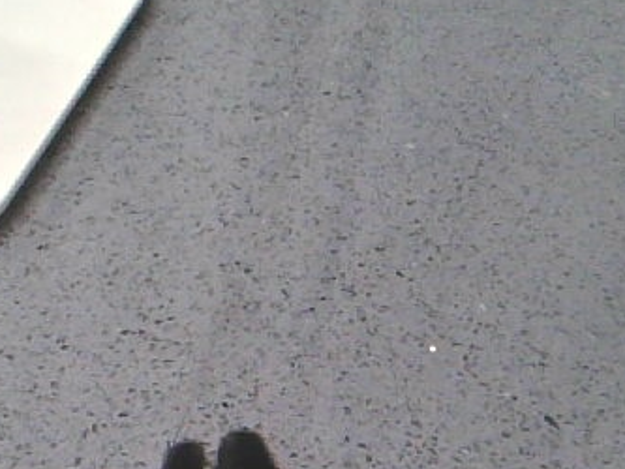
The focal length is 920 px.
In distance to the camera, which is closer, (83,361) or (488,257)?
(83,361)

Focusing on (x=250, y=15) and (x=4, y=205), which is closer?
(x=4, y=205)

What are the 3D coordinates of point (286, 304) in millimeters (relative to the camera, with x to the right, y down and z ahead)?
(-10, 27, 351)

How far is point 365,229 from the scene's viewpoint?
1.269 ft

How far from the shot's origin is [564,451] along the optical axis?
33.2cm

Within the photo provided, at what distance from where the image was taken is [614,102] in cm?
48.5

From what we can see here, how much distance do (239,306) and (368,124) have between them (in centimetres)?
13.0

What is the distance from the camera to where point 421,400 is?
33.4cm

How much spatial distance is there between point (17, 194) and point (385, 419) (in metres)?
0.167

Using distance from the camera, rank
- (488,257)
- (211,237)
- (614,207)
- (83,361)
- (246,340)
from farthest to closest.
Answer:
(614,207) > (488,257) > (211,237) > (246,340) > (83,361)

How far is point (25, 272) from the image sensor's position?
0.334 metres

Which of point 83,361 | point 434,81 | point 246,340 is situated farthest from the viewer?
point 434,81

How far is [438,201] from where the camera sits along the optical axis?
408 millimetres

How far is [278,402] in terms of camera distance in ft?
1.049

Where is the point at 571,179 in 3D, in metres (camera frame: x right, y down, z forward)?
(0.116, -0.025, 0.436)

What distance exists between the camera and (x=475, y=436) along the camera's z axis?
32.9 centimetres

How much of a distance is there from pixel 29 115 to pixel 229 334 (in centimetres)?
13.8

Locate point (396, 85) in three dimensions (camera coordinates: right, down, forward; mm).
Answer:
(40, -72, 459)

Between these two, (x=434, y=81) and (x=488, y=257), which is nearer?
(x=488, y=257)

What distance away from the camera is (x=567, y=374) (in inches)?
14.05

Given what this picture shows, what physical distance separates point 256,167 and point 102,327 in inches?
4.31

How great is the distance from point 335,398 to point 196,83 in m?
0.176

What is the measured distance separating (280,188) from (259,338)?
0.081 metres
